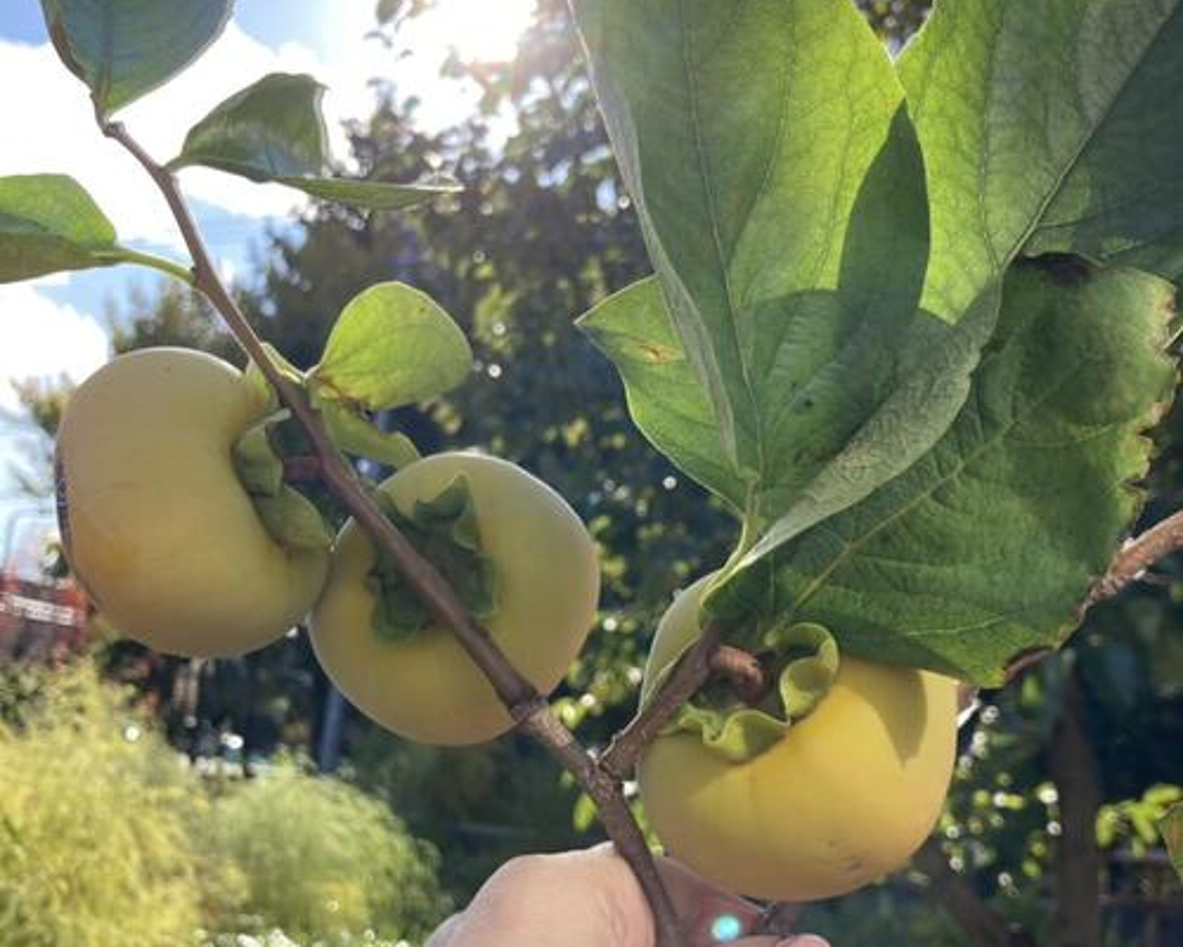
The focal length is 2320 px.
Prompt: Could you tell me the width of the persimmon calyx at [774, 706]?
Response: Best guess: 1.4 inches.

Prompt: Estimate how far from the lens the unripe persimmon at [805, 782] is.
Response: About 19.7 inches from the camera.

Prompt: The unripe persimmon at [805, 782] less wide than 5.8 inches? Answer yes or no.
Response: Yes.

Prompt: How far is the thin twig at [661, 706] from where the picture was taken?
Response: The camera is 19.9 inches from the thin twig at [661, 706].

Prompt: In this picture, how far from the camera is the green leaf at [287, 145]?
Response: The green leaf at [287, 145] sits about 22.1 inches away.

